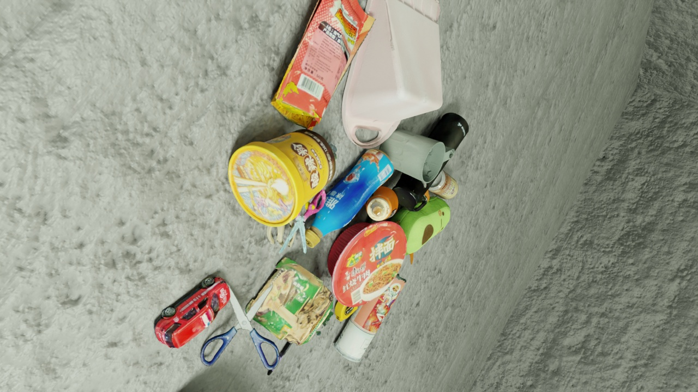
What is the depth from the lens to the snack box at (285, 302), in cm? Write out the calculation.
Edges: (264, 282), (322, 325)
True size parallel to the image plane ≈ 12.6 cm
Size in the image = √((322 - 264)² + (325 - 282)²) = 72 px
Focal length ≈ 500 px
Distance = focal length · true size / size in the image = 500 · 12.6 / 72 = 87.5 cm
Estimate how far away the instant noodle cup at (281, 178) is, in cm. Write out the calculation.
Edges: (227, 172), (335, 172)
True size parallel to the image plane ≈ 15.1 cm
Size in the image = 335 - 227 = 108 px
Distance = focal length · true size / size in the image = 500 · 15.1 / 108 = 69.9 cm
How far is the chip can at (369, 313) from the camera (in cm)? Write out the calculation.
Edges: (397, 276), (347, 359)
True size parallel to the image plane ≈ 22.1 cm
Size in the image = √((397 - 347)² + (359 - 276)²) = 97 px
Distance = focal length · true size / size in the image = 500 · 22.1 / 97 = 113.9 cm
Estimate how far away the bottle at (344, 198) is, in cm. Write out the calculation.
Edges: (386, 155), (306, 244)
True size parallel to the image plane ≈ 21.4 cm
Size in the image = √((386 - 306)² + (244 - 155)²) = 120 px
Distance = focal length · true size / size in the image = 500 · 21.4 / 120 = 89.2 cm
